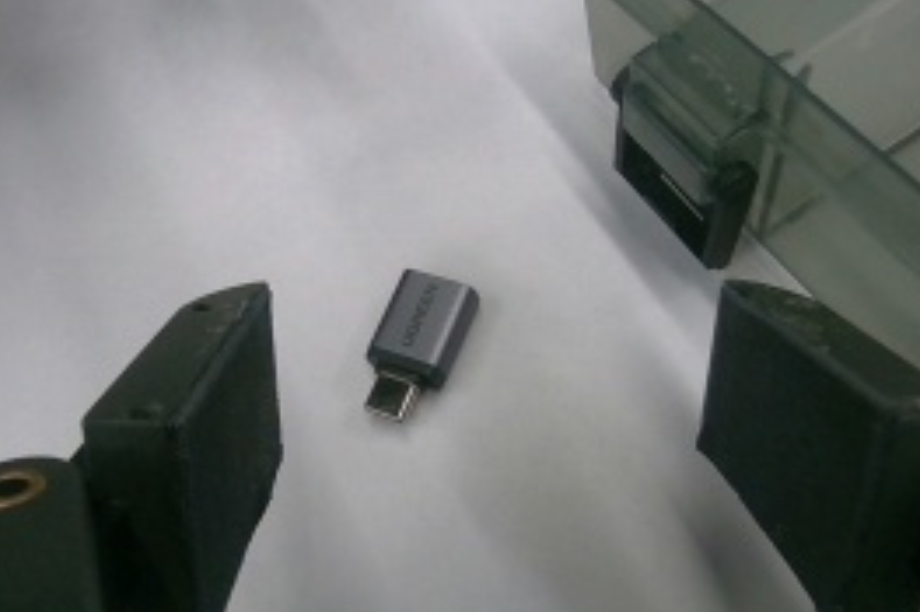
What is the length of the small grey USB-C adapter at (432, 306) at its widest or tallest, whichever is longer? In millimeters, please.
26 millimeters

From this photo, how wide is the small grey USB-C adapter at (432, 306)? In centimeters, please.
1.4 centimeters

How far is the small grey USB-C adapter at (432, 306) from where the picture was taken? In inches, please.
5.2 inches

